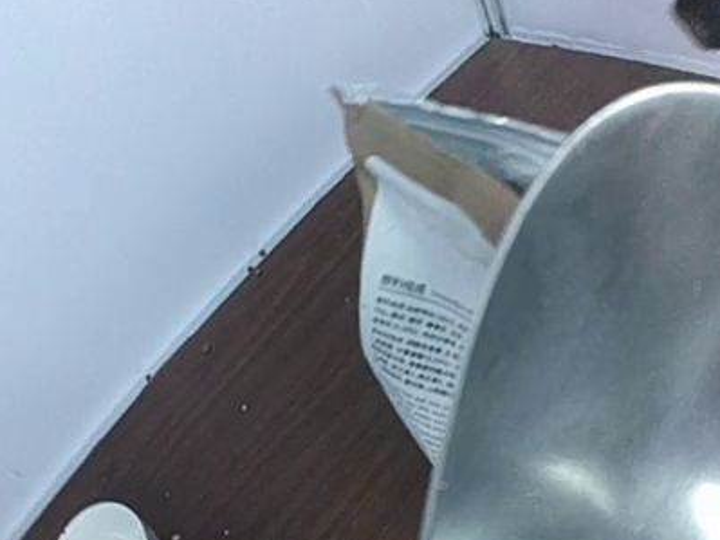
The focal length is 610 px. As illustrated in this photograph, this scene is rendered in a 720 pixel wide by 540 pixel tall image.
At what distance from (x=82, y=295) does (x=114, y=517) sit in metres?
0.24

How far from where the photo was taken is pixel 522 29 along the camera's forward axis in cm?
83.4

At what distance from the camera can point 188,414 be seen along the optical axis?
577 mm

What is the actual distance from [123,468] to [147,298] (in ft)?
0.60

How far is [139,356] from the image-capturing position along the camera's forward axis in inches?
25.48

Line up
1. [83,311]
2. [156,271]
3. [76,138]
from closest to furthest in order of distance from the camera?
[76,138] → [83,311] → [156,271]

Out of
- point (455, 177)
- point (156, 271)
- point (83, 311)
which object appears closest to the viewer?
point (455, 177)

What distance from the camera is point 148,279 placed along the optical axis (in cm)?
63.2

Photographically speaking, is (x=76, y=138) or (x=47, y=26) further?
(x=76, y=138)

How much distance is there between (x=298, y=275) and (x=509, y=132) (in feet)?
1.56

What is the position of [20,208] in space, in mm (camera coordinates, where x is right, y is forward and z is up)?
(-321, 516, 63)

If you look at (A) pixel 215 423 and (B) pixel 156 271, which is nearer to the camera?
(A) pixel 215 423

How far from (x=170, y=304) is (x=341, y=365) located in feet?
0.76

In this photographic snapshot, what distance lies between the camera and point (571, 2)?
0.76 meters

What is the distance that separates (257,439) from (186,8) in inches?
16.88

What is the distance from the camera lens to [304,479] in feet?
1.57

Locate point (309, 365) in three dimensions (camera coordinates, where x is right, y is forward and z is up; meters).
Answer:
(-0.047, 0.559, -0.088)

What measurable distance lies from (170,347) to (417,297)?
1.542 ft

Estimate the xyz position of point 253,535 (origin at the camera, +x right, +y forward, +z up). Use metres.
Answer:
(-0.090, 0.461, -0.216)

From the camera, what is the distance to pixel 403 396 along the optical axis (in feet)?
0.90

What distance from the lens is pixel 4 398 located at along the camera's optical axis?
547mm

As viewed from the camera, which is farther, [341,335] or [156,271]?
[156,271]

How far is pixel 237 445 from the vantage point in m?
0.53
